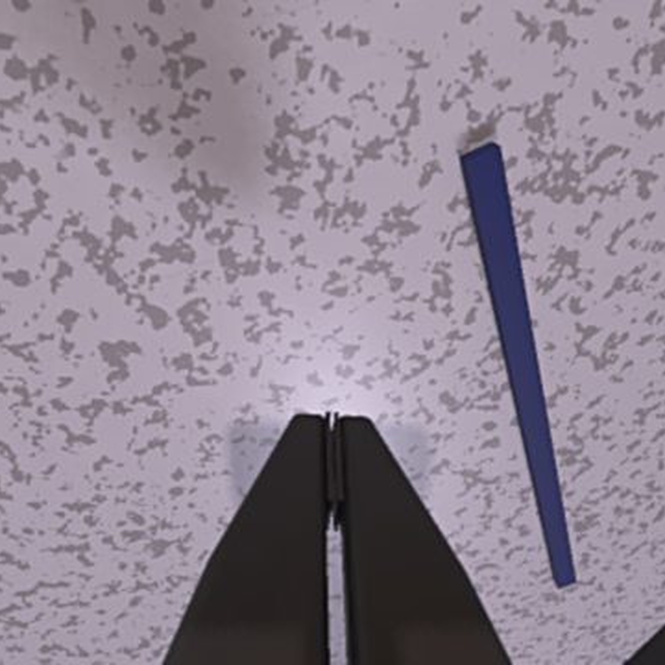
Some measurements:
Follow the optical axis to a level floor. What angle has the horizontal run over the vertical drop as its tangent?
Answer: 37°
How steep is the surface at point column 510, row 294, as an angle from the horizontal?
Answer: 0°
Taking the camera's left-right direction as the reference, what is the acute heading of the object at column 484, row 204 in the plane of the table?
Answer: 70°
